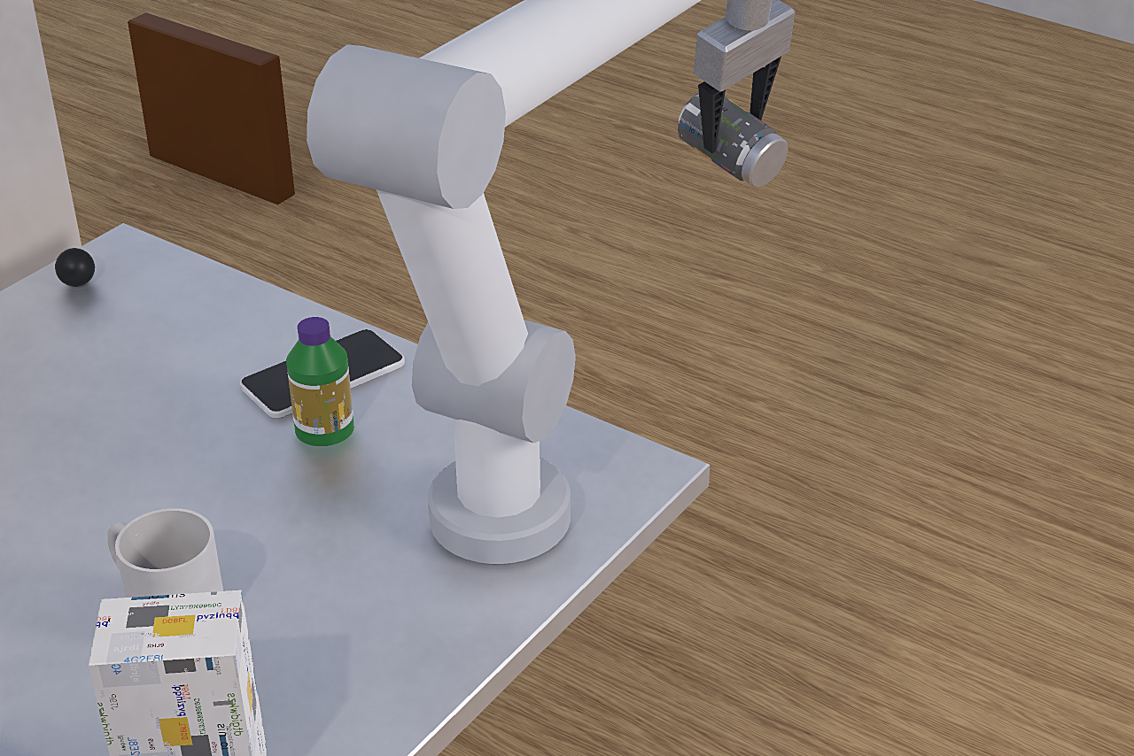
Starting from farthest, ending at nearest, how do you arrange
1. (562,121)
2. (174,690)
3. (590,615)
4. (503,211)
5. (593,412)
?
(562,121) → (503,211) → (593,412) → (590,615) → (174,690)

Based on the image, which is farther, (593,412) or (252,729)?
(593,412)

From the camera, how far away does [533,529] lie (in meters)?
1.506

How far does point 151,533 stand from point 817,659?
147.2 centimetres

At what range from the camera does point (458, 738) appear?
100.37 inches

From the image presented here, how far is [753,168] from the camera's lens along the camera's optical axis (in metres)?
1.836

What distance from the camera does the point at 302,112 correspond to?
166.94 inches

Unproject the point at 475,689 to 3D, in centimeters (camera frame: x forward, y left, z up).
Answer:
(139.5, 7.5, -25.4)

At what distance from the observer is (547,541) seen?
59.90 inches

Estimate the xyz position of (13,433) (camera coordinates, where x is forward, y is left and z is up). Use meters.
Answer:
(1.682, 0.544, -0.054)

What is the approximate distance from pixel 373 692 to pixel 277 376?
456 millimetres

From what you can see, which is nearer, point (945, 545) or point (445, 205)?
point (445, 205)

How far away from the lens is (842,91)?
14.159 feet

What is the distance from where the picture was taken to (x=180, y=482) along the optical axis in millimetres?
1617

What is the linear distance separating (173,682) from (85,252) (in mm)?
814

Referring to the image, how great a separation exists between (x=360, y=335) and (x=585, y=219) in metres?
2.039

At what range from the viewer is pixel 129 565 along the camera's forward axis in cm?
138.4
